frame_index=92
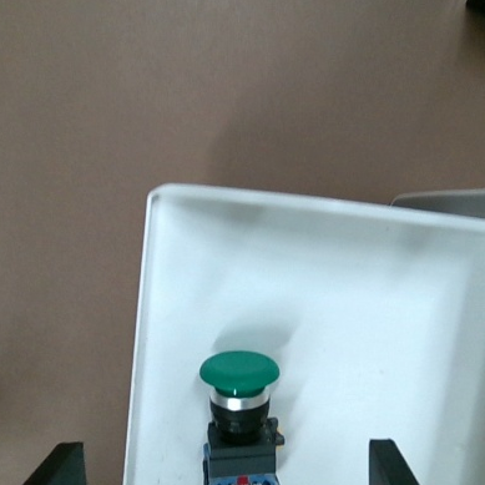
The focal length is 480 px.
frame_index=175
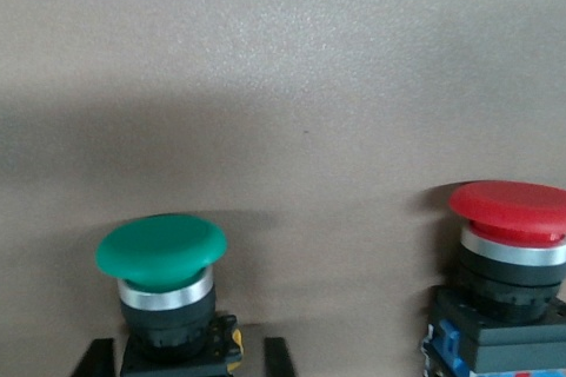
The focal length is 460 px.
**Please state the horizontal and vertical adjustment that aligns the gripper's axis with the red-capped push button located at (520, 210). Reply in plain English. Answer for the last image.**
You point straight at the red-capped push button located at (520, 210) after moving 4 inches to the right and 2 inches up.

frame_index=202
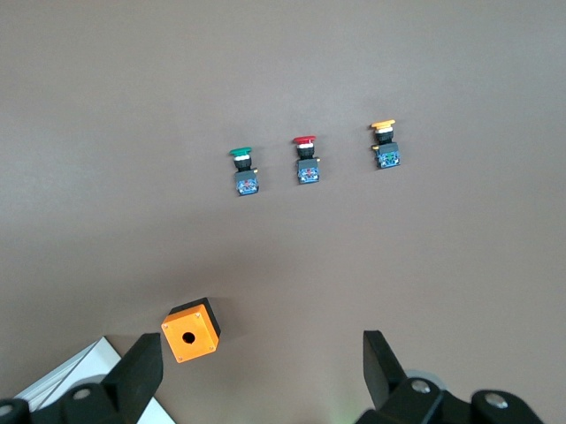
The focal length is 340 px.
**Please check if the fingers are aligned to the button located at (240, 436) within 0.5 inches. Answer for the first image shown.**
no

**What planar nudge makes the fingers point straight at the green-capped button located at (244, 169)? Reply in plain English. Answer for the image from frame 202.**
To point right at the green-capped button located at (244, 169), I need to shift 2 inches to the left and 3 inches up.

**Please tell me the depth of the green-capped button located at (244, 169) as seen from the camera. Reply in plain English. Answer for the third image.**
The camera is separated from the green-capped button located at (244, 169) by 23 inches.

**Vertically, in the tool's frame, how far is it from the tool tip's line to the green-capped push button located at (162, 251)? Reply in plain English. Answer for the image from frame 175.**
In the end effector frame, the vertical misalignment between the approach axis and the green-capped push button located at (162, 251) is 2 inches up.

